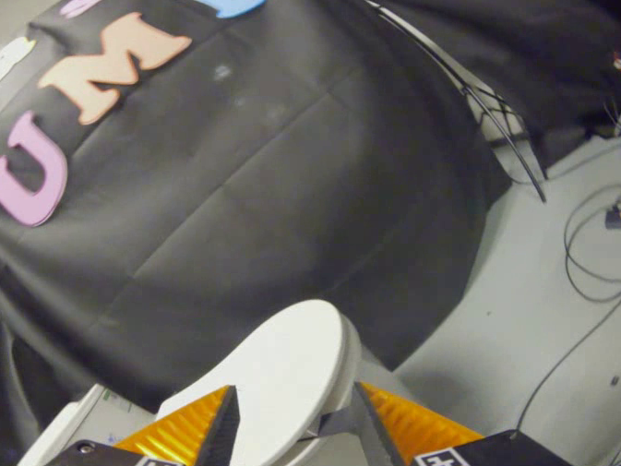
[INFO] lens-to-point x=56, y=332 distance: 55.5 centimetres
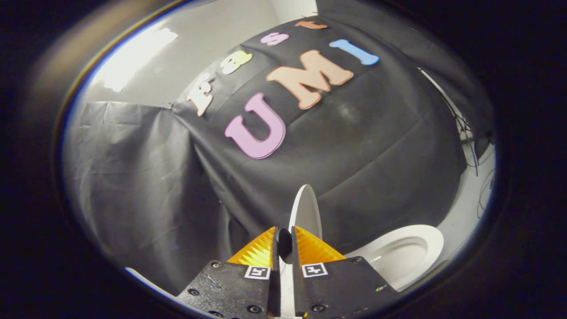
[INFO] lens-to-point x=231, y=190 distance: 67.2 centimetres
